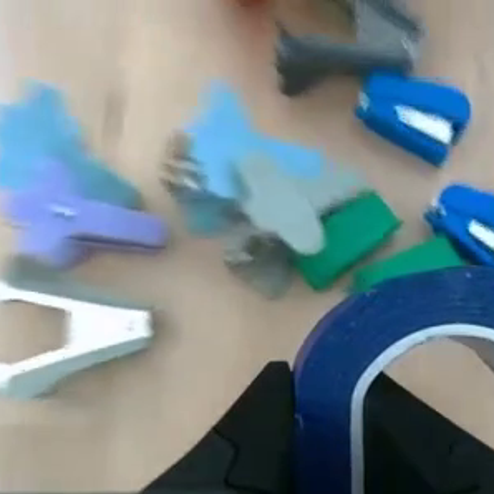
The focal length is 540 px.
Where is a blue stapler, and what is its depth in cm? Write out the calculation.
Location: (415, 110)
Edge pixels: (365, 84), (460, 135)
Size in pixels = sqrt((460 - 365)^2 + (135 - 84)^2) = 108 px
True size ≈ 3.9 cm
Depth = focal length * true size / size in pixels = 540 * 3.9 / 108 = 19.5 cm
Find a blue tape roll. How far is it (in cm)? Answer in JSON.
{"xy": [473, 305], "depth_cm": 9.3}
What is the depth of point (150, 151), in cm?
21.2
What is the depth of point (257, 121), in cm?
21.0
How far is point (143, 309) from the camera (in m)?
0.194
